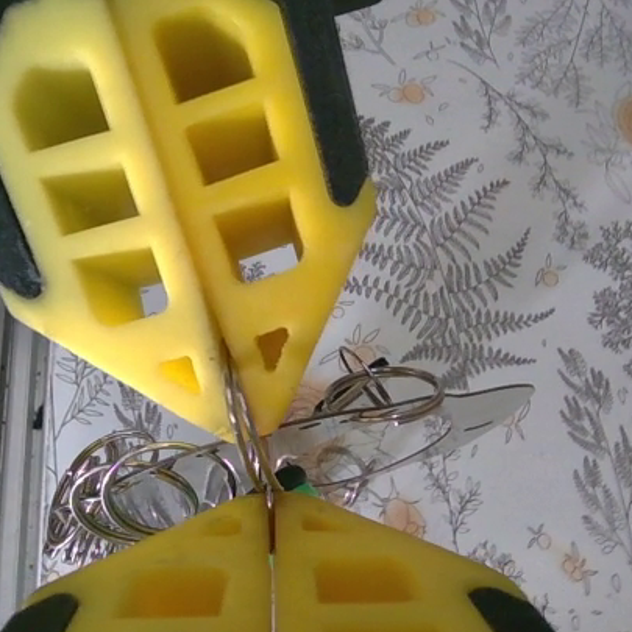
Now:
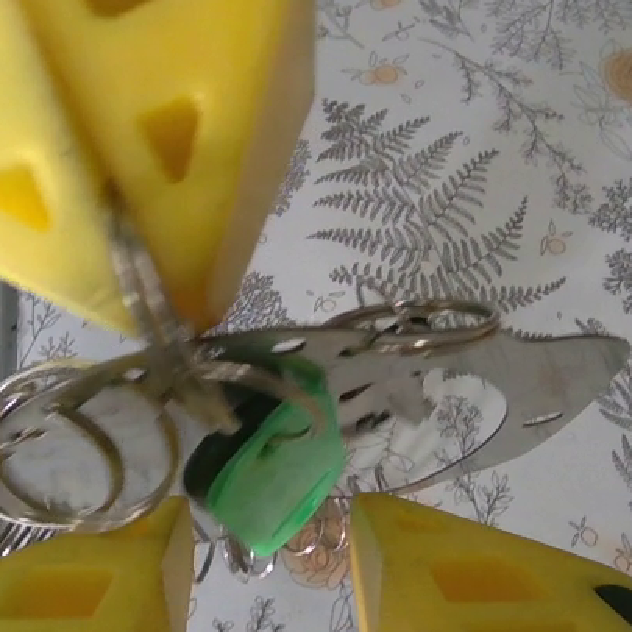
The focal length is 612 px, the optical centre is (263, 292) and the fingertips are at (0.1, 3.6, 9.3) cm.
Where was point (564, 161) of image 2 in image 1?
[568, 197]
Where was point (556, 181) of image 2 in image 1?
[558, 216]
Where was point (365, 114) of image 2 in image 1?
[390, 132]
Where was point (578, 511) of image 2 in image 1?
[537, 518]
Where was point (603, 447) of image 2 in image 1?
[567, 465]
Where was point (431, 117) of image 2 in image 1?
[450, 141]
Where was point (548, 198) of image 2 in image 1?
[549, 232]
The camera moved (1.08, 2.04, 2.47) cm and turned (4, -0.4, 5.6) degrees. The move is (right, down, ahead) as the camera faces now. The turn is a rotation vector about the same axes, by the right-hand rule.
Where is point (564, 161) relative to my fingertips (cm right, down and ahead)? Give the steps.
Match in image 1: (568, 197)
Lens distortion: small
With the camera's turn undone = (568, 197) rotated by (-4, 0.4, -5.6) degrees = (562, 211)
Shift in y = 211 - 161 = 50 px
Pixels from centre = 211 - 292 = -81 px
Depth = (focal length × move down - pixels from centre × move ahead) / shift = (612 × 2.04 - (-81) × 2.47) / 50 = (1248.48 - (-200.07)) / 50 = 1448.55 / 50 = 29.0 cm
Right of the camera ≈ 14.4 cm
Down from the camera ≈ -6.3 cm
From the fingertips = (right, down, depth) - fingertips = (14.4, -6.3, 29.0) - (0.1, 3.6, 9.3) = (14.3, -9.9, 19.7) cm
Would the fingertips close on that exact spot? no
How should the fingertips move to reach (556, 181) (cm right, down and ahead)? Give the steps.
Match in image 1: (558, 216)
Lens distortion: small
With the camera's turn undone = (558, 216) rotated by (-4, 0.4, -5.6) degrees = (554, 230)
Shift in y = 230 - 181 = 49 px
Pixels from centre = 230 - 292 = -62 px
Depth = (focal length × move down - pixels from centre × move ahead) / shift = (612 × 2.04 - (-62) × 2.47) / 49 = (1248.48 - (-153.14)) / 49 = 1401.62 / 49 = 28.6 cm
Right of the camera = (x - centre x) × depth / focal length = (556 - 263) × 28.6 / 612 = 13.7 cm
Down from the camera = (y - centre y) × depth / focal length = (181 - 292) × 28.6 / 612 = -5.2 cm
From the fingertips = (right, down, depth) - fingertips = (13.7, -5.2, 28.6) - (0.1, 3.6, 9.3) = (13.6, -8.8, 19.3) cm
Would the fingertips close on that exact spot? no
